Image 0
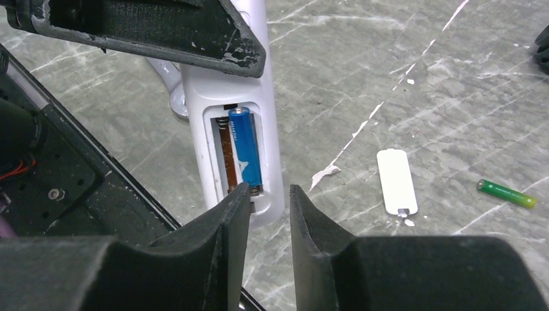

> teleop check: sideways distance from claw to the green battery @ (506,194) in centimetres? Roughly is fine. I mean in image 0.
20 cm to the right.
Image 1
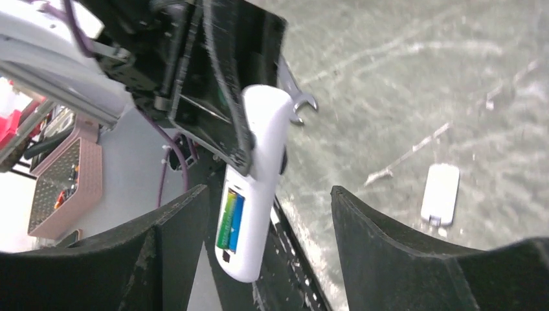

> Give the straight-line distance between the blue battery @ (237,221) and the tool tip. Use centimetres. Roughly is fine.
6 cm.
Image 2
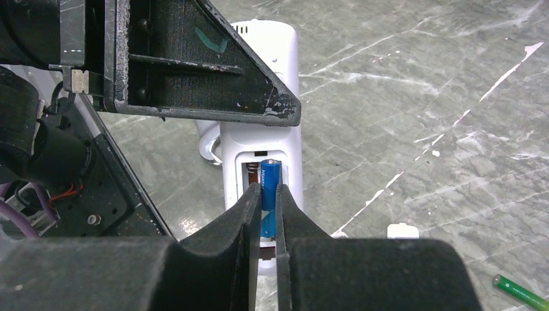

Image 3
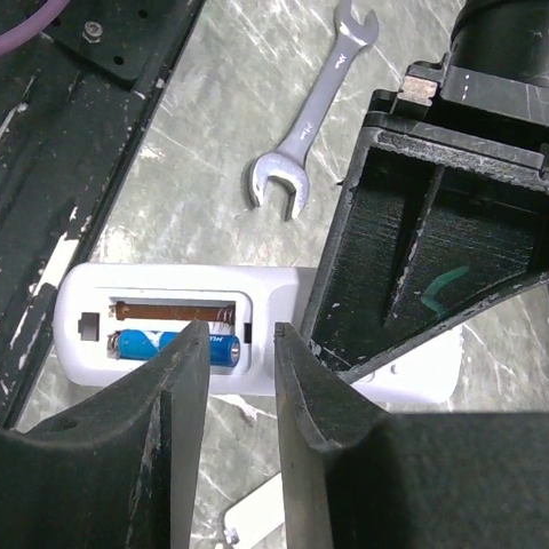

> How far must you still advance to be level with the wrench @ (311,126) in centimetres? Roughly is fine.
25 cm.
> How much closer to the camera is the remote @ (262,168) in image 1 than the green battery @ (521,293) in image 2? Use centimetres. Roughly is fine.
4 cm.
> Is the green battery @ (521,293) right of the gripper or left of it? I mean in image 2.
Right.
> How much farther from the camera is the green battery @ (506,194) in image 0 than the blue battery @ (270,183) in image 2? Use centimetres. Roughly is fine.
9 cm.
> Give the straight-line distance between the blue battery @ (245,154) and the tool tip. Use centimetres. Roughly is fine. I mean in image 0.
2 cm.
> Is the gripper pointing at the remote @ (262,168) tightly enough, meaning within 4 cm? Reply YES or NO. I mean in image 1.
YES.
